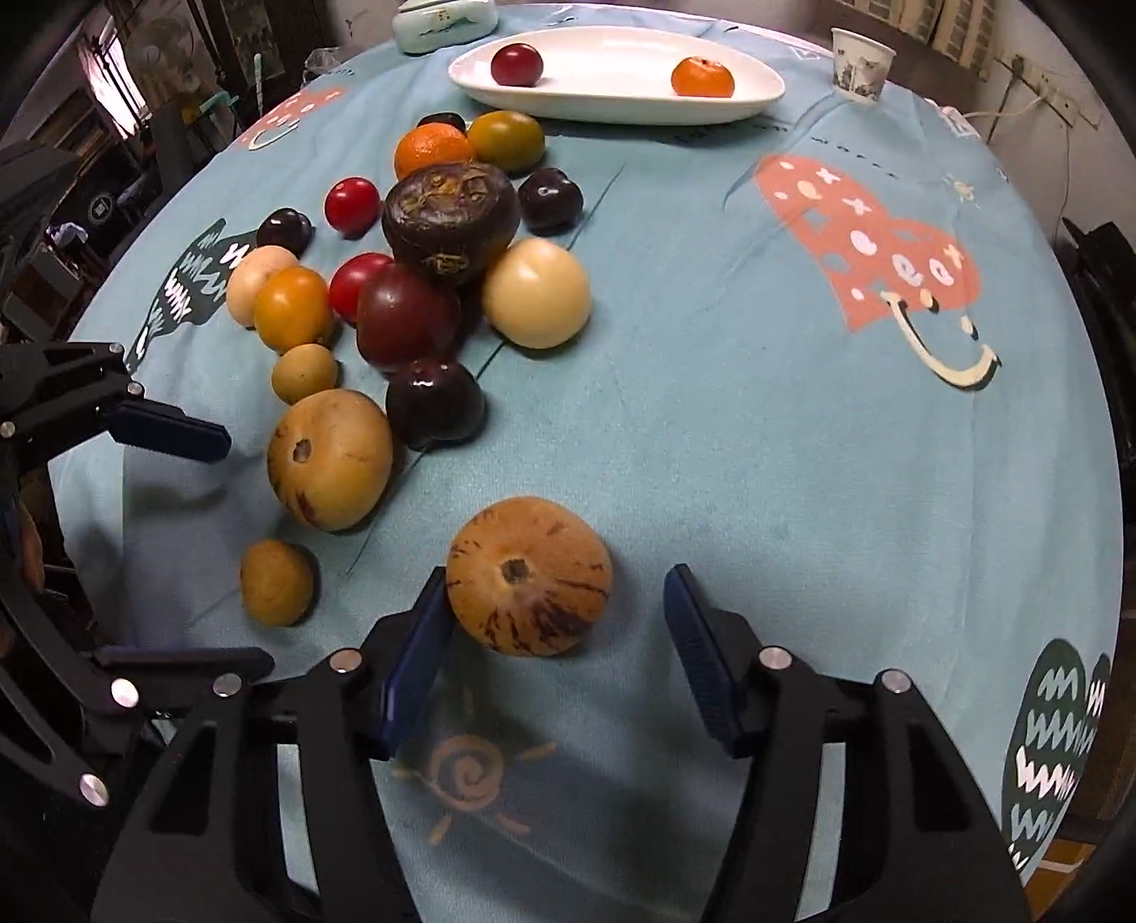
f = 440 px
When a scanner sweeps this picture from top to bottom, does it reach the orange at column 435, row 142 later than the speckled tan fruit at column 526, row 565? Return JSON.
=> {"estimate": "no"}
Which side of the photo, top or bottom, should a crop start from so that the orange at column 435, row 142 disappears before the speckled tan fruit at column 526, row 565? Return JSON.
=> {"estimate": "top"}
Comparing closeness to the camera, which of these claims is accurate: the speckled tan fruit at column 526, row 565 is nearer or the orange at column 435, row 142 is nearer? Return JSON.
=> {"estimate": "the speckled tan fruit is nearer"}
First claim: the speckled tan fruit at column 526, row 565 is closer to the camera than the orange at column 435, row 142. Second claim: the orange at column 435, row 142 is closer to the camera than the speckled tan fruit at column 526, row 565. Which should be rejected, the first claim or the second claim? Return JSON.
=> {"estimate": "the second claim"}
